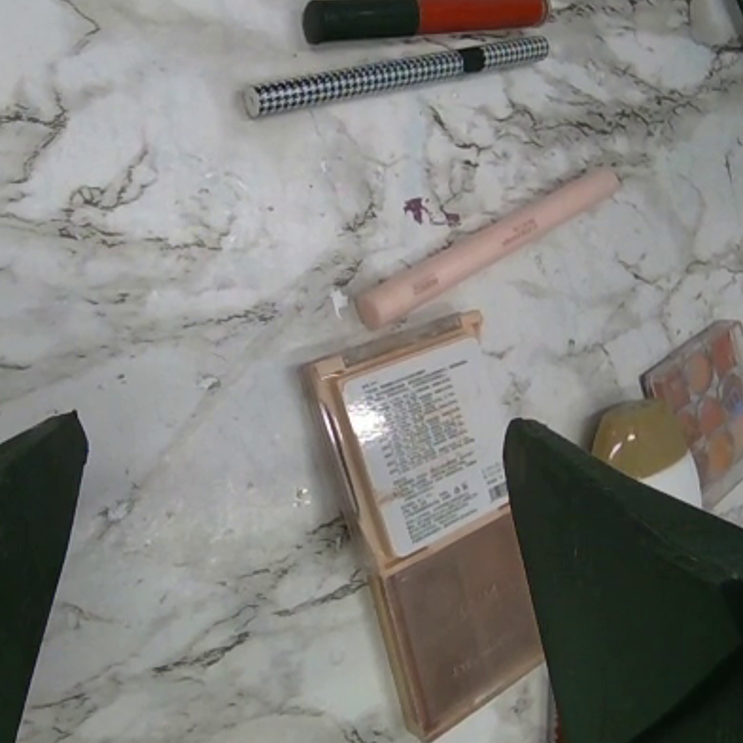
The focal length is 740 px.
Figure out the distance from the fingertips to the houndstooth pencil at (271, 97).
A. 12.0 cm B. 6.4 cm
A

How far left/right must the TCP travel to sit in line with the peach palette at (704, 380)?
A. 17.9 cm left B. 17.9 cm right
B

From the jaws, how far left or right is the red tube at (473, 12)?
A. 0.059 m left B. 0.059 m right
B

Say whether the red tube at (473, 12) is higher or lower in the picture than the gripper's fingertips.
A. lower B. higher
B

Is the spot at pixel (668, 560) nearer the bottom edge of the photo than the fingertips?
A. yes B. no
A

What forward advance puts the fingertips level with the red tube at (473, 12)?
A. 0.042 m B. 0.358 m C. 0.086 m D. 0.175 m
D

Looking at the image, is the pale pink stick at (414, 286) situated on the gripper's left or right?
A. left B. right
B

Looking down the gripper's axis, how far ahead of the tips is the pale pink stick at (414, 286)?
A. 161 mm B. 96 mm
B

